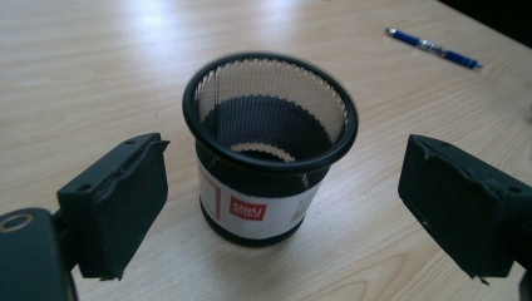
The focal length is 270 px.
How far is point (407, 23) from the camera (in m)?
0.47
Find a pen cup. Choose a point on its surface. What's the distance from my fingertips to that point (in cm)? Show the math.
Where the fingertips would meet: pixel (290, 155), depth ≈ 11.2 cm
Pen cup: pixel (270, 112), depth ≈ 18.8 cm
Ahead = object depth − fingertip depth = 18.8 − 11.2 = 7.6 cm
Right of the fingertips ≈ -0.7 cm
Down from the fingertips ≈ -2.9 cm
Total distance = √(ahead² + right² + down²) = √(7.6² + (-0.7)² + (-2.9)²) = 8.2 cm
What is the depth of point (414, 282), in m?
0.19
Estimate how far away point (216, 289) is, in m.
0.17
